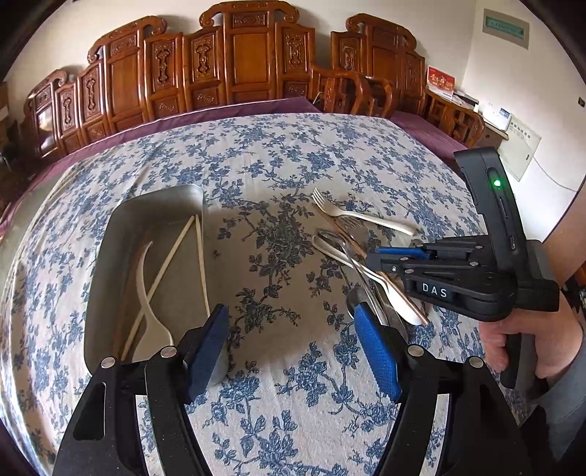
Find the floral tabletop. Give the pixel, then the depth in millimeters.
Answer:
(278, 165), 363 millimeters

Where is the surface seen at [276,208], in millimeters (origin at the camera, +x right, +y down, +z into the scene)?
(-21, -53, 292)

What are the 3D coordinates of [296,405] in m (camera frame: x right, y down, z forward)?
(0.003, 0.126, 0.152)

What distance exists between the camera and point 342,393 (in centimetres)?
15.8

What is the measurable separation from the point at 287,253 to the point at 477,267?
7.37 inches

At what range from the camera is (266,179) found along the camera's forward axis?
0.334m

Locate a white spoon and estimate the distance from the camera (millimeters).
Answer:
[143, 298], 185 millimeters

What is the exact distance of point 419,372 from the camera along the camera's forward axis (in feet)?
0.201

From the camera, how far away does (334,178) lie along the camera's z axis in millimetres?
345

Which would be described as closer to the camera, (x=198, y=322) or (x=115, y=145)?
(x=198, y=322)

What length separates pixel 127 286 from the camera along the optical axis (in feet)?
0.667

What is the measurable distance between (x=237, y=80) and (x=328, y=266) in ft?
3.779

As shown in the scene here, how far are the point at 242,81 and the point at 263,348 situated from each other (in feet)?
4.013

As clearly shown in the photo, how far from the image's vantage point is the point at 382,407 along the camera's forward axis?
14.8cm

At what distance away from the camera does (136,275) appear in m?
0.212

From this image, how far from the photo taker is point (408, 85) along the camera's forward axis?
1040 millimetres

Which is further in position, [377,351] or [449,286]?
[449,286]

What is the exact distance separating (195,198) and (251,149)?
207mm

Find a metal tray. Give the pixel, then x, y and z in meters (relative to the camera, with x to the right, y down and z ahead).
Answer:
(110, 264), at (-0.194, 0.016, 0.182)

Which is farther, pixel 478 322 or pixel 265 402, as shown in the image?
pixel 478 322
